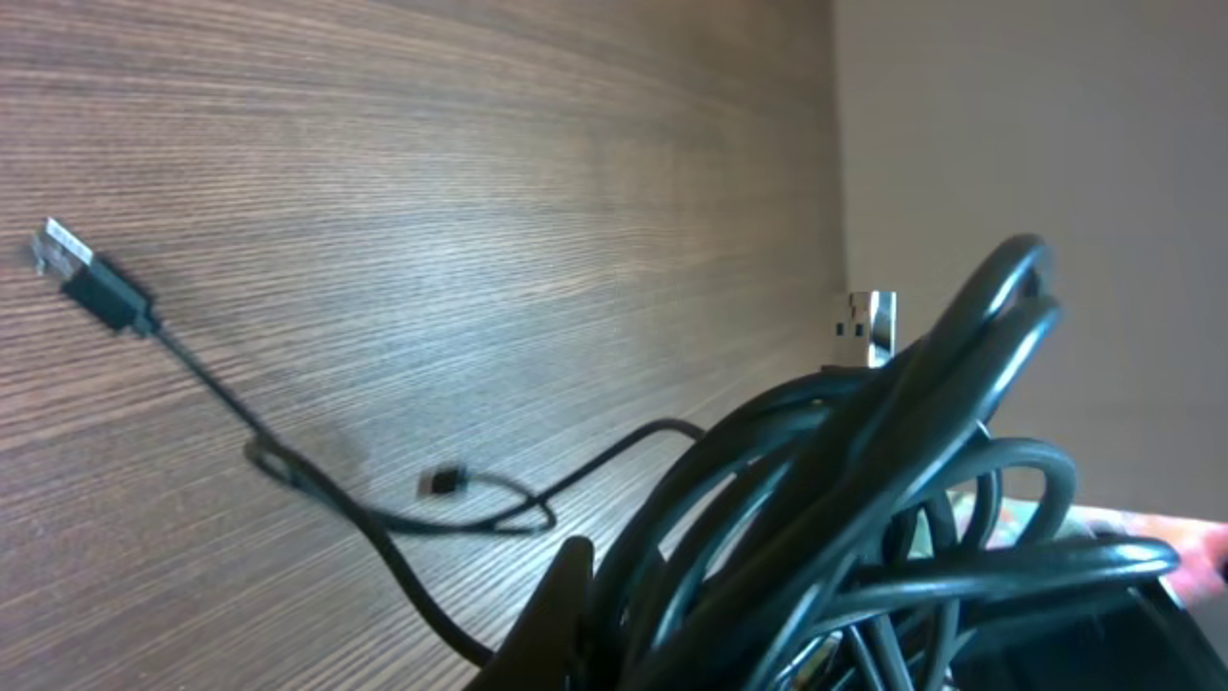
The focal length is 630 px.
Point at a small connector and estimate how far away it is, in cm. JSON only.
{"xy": [96, 285], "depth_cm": 20.1}
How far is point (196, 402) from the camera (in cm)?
22.5
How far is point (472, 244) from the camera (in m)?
0.33
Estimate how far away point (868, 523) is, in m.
0.07
